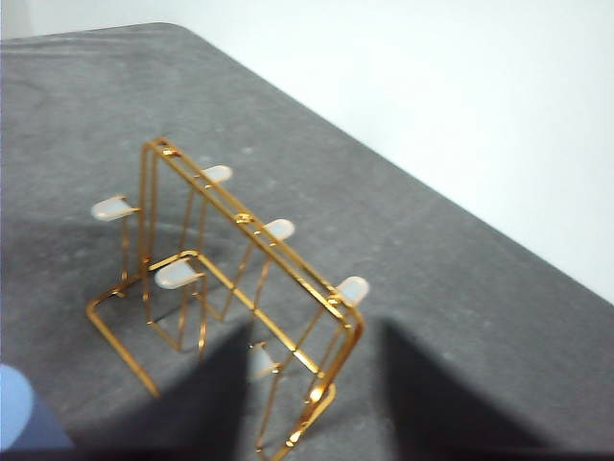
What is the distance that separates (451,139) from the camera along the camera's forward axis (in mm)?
689

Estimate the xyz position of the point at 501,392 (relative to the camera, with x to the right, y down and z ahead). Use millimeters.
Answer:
(202, 177, 472)

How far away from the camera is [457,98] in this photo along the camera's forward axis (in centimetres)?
65.9

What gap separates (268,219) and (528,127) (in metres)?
0.389

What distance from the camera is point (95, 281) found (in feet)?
1.452

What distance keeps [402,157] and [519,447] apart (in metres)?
0.714

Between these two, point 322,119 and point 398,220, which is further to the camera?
point 322,119

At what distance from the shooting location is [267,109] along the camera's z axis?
0.780 metres

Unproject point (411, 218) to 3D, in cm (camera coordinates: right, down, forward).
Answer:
(14.6, -1.6, 65.7)

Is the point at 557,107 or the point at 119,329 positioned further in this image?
the point at 557,107

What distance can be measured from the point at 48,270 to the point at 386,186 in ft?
1.567

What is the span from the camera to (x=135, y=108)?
26.62 inches

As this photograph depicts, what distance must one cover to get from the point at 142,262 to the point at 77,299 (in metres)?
0.068

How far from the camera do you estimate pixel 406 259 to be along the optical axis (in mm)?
587

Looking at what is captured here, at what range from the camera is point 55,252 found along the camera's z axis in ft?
1.491

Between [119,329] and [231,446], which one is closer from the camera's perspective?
[231,446]

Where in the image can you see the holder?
(250, 226)

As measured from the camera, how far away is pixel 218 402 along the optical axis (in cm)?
8.3
